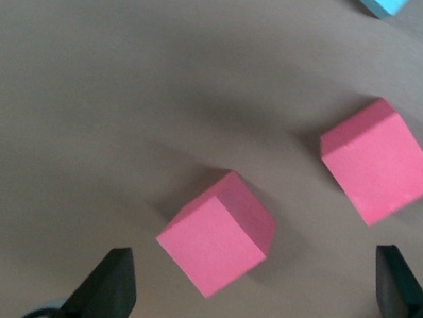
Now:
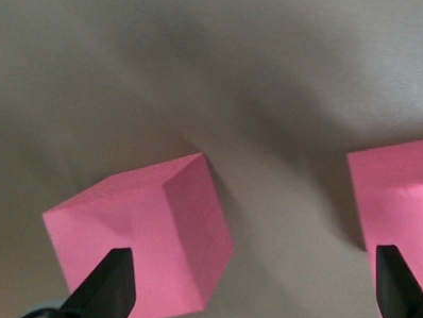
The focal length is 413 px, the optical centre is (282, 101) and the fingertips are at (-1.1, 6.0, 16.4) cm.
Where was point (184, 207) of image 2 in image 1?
[234, 206]
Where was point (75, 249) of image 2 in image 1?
[183, 251]
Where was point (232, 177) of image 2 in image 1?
[256, 178]
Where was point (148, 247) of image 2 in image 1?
[223, 235]
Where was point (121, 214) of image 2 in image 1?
[201, 222]
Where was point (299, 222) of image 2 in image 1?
[307, 190]
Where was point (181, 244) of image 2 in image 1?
[242, 229]
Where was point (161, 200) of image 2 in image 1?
[220, 206]
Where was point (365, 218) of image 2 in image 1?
[334, 172]
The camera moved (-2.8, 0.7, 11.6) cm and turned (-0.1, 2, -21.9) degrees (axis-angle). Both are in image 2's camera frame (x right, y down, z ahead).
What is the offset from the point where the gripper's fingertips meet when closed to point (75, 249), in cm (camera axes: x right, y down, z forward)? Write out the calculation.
Match in image 1: (183, 251)
Lens distortion: small
With the camera's turn undone = (183, 251) rotated by (0.1, -2, 21.9) degrees = (119, 201)
Shift in y = 201 - 249 = -48 px
Pixels from centre = 201 - 101 = 100 px
Depth = (focal length * move down - pixels from centre * move ahead) / shift = (413 * 0.7 - 100 * 11.6) / (-48) = (289.1 - 1160) / (-48) = -870.9 / (-48) = 18.1 cm
Right of the camera ~ -9.2 cm
Down from the camera ~ 6.6 cm
Offset = (right, down, depth) - fingertips = (-9.2, 6.6, 18.1) - (-1.1, 6.0, 16.4) = (-8.1, 0.6, 1.7) cm
Is that point where the fingertips would close? no
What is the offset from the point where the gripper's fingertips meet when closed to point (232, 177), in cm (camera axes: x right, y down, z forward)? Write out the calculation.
Match in image 1: (256, 178)
Lens distortion: small
With the camera's turn undone = (256, 178) rotated by (0.1, -2, 21.9) degrees = (215, 160)
Shift in x = 215 - 232 = -17 px
Pixels from centre = 215 - 282 = -67 px
Depth = (focal length * move right - pixels from centre * move ahead) / shift = (413 * (-2.8) - (-67) * 11.6) / (-17) = (-1156.4 - (-777.2)) / (-17) = -379.2 / (-17) = 22.3 cm
Right of the camera = (x - centre x) * depth / focal length = (232 - 282) * 22.3 / 413 = -2.7 cm
Down from the camera = (y - centre y) * depth / focal length = (177 - 101) * 22.3 / 413 = 4.1 cm
Offset = (right, down, depth) - fingertips = (-2.7, 4.1, 22.3) - (-1.1, 6.0, 16.4) = (-1.6, -1.9, 5.9) cm
Is that point where the fingertips would close? no
